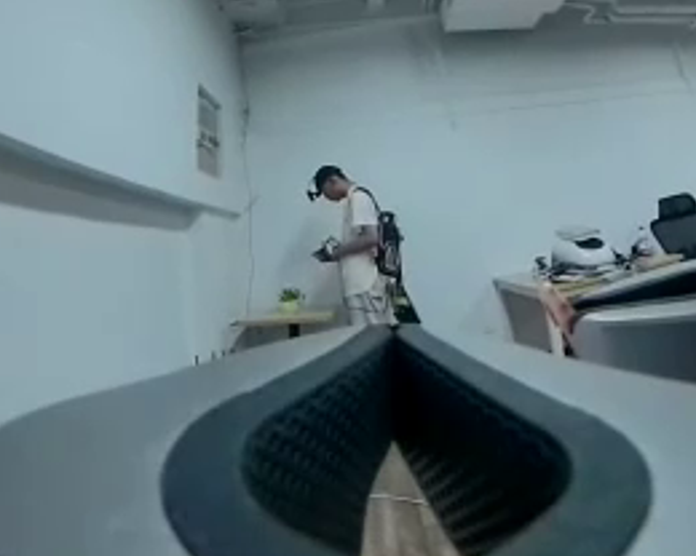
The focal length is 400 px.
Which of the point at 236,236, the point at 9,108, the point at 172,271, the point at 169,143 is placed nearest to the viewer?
the point at 9,108

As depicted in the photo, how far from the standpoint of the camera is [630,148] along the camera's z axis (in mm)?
3032

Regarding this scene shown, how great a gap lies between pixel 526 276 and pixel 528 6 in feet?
6.974

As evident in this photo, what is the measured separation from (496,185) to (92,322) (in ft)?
9.379

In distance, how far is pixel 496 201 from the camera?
3.120 m

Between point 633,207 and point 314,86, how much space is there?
3.015 meters

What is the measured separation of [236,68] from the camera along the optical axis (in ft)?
9.902

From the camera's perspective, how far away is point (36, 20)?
0.904 metres

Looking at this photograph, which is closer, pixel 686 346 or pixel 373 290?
pixel 686 346

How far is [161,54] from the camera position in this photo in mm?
1749

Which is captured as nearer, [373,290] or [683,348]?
[683,348]

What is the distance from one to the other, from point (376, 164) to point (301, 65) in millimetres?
1100

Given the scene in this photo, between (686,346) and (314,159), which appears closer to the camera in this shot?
(686,346)

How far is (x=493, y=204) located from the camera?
3121 millimetres

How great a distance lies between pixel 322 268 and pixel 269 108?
4.587 feet

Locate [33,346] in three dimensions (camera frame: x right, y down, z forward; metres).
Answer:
(-1.011, 0.290, 1.221)

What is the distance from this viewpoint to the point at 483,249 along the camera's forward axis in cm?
315.1

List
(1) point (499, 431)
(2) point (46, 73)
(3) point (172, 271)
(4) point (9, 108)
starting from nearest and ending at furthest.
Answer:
(1) point (499, 431) < (4) point (9, 108) < (2) point (46, 73) < (3) point (172, 271)

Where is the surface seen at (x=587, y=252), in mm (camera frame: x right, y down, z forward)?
(1393, -75, 2190)

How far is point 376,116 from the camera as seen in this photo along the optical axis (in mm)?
3106

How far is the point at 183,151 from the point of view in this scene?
2077mm

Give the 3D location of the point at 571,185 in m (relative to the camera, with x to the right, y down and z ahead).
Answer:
(1.893, -0.683, 3.082)

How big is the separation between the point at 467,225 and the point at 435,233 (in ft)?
0.880
